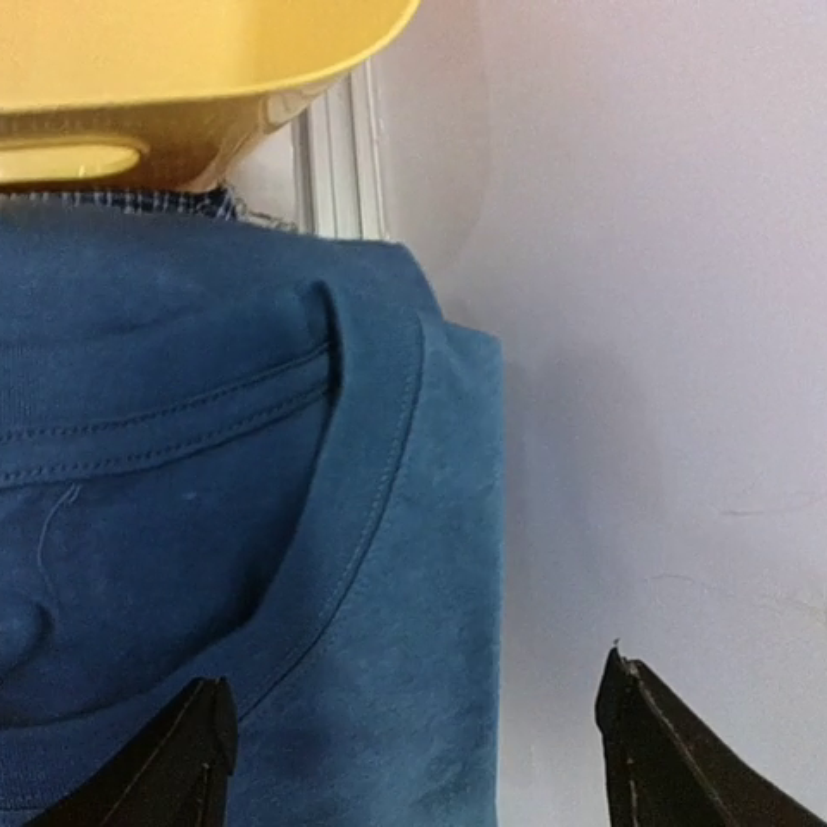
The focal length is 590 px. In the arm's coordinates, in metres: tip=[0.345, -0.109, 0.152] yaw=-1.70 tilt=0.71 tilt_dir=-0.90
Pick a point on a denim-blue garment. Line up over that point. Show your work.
Denim-blue garment: pixel (124, 517)
Spot straight below the gripper: (310, 637)
Error right in the picture ≈ -0.040 m
Error up in the picture ≈ 0.031 m
Picture right, in the arm's axes = (cos(yaw), sin(yaw)) = (cos(-1.70), sin(-1.70)) = (-0.129, -0.992)
Picture up, in the arm's axes = (-sin(yaw), cos(yaw)) = (0.992, -0.129)
Move = error right * picture right + error up * picture up = -0.040 * (-0.129, -0.992) + 0.031 * (0.992, -0.129) = (0.036, 0.036) m
Target = tip + move = (0.345, -0.109) + (0.036, 0.036) = (0.381, -0.073) m
Length of the move = sqrt(0.036^2 + 0.036^2) = 0.051 m
Already lined up (within 0.02 m)? 0.051 >= 0.02, so no
